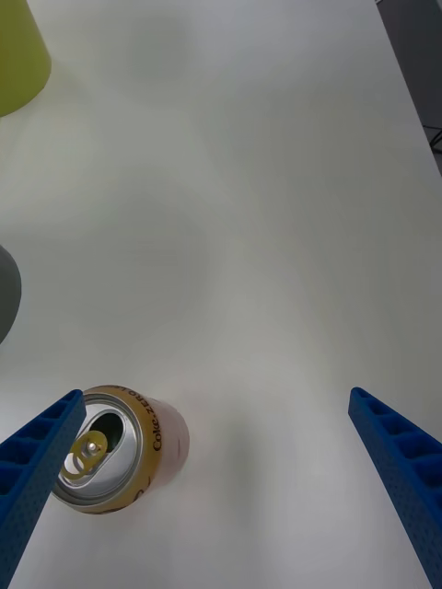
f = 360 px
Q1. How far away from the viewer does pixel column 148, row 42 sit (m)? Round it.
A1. 0.49 metres

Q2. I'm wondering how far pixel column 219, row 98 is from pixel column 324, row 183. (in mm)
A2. 174 millimetres

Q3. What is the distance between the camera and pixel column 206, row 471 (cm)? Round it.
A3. 29 centimetres

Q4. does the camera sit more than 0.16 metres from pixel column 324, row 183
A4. yes

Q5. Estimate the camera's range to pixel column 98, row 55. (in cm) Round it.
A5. 49 centimetres

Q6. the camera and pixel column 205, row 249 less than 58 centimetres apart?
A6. yes

